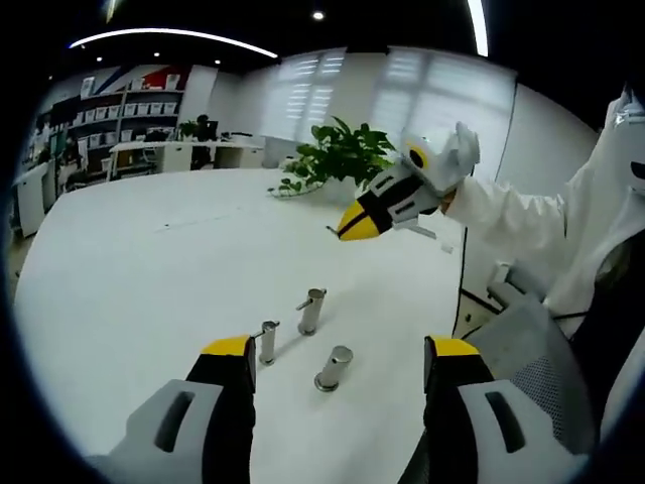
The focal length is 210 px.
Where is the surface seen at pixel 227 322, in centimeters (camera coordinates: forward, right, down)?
(23.5, -13.9, 9.7)

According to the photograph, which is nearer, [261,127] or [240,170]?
[240,170]

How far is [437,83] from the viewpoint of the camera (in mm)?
1768

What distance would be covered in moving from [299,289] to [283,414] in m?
0.207

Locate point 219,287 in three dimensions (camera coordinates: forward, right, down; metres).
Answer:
(0.282, -0.176, 0.063)

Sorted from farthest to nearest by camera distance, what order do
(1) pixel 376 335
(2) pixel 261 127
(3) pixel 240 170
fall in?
1. (2) pixel 261 127
2. (3) pixel 240 170
3. (1) pixel 376 335

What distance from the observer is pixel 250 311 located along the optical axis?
267 millimetres

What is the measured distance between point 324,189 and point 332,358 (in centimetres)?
75.3

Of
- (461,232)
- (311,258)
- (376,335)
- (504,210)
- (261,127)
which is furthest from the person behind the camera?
(261,127)

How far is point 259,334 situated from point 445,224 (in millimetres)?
1355

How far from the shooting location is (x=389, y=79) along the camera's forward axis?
81.85 inches

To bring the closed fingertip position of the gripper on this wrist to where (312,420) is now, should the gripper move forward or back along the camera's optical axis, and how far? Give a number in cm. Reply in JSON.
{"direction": "forward", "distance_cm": 4.2}

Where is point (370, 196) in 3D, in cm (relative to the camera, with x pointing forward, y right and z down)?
(25.8, 4.3, -6.2)

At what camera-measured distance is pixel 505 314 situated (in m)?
0.237

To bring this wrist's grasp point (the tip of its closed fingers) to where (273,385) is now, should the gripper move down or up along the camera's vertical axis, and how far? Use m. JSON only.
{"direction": "down", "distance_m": 0.088}

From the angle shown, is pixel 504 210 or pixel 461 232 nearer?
pixel 504 210

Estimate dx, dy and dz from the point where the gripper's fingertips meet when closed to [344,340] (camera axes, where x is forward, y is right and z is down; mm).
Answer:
(154, 7, 69)

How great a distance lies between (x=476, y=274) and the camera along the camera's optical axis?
1.999 m

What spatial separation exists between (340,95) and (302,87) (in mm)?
883

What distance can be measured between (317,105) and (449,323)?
11.120 ft

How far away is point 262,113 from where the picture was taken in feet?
11.494

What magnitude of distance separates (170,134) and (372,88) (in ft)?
11.215

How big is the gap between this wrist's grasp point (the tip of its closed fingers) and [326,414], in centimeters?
12.5

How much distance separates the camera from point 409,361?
25.7cm

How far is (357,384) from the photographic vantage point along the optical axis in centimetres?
21.0

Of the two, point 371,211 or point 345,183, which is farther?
point 345,183

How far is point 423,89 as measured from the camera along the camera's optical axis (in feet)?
6.209
